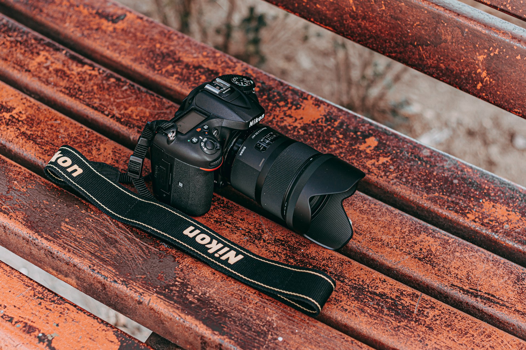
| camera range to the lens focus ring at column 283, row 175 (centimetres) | 68.6 |
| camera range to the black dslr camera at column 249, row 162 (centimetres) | 69.8 |
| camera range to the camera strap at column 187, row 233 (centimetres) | 68.9 |
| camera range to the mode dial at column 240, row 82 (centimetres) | 71.7 |
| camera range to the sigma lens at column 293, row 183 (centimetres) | 68.2 |
